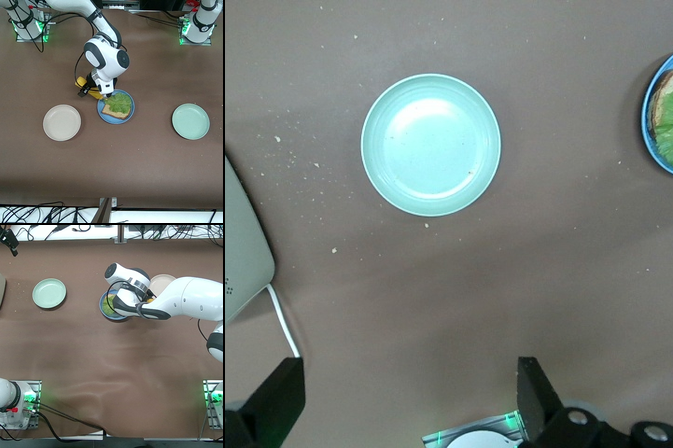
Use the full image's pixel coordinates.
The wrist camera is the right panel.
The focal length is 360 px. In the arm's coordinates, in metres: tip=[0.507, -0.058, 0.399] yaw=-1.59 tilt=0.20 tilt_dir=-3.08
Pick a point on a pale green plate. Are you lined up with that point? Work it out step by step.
Pale green plate: at (431, 143)
Where the gripper would land: (422, 193)
Error right in the picture ≈ 0.014 m
Error up in the picture ≈ 0.072 m
Picture right, in the arm's axes = (cos(yaw), sin(yaw)) = (cos(-1.59), sin(-1.59)) = (-0.019, -1.000)
Picture up, in the arm's axes = (-sin(yaw), cos(yaw)) = (1.000, -0.019)
Move = error right × picture right + error up × picture up = 0.014 × (-0.019, -1.000) + 0.072 × (1.000, -0.019) = (0.072, -0.015) m
Target = tip + move = (0.507, -0.058) + (0.072, -0.015) = (0.579, -0.073) m
Length of the move = √(0.072² + (-0.015)²) = 0.074 m
Lined up (within 0.02 m)? 0.074 ≥ 0.02, so no
